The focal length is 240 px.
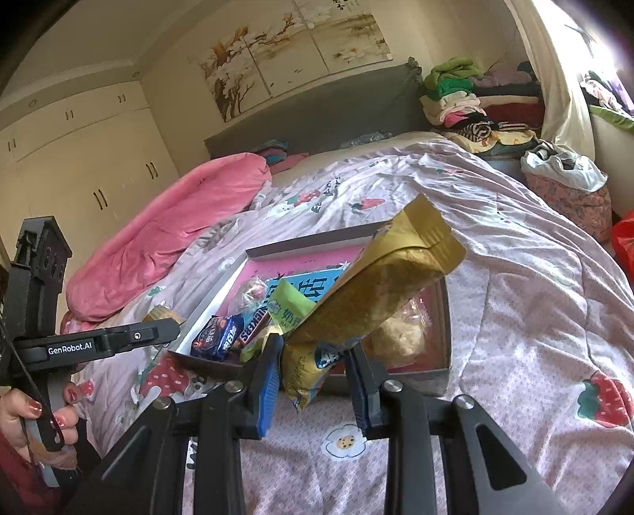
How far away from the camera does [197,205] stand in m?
0.805

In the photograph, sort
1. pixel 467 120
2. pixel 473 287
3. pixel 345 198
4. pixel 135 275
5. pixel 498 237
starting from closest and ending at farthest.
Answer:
pixel 473 287
pixel 498 237
pixel 345 198
pixel 135 275
pixel 467 120

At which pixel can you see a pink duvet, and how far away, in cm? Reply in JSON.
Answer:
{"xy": [167, 238], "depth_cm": 68.8}

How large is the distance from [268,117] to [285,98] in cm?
24.3

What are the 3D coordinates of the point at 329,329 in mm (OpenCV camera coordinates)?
(6, 20, 91)

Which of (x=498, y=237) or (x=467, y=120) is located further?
(x=467, y=120)

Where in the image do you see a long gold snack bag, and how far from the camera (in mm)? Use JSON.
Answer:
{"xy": [373, 305], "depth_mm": 79}

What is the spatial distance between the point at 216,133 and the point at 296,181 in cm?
200.6

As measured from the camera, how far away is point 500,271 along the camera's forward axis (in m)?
0.193

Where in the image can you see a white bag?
[563, 166]

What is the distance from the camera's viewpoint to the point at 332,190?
24.35 inches

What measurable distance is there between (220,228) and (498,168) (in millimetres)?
1477

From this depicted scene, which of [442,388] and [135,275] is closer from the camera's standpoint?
[442,388]

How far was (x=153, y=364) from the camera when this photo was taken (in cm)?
27.3

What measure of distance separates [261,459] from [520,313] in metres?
0.255

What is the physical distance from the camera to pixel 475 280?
0.684 feet

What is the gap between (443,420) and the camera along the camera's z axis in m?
0.059

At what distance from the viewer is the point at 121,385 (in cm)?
26.5

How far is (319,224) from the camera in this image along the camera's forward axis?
48.4 cm

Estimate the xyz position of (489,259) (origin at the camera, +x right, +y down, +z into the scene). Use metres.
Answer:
(0.188, -0.019, 0.212)
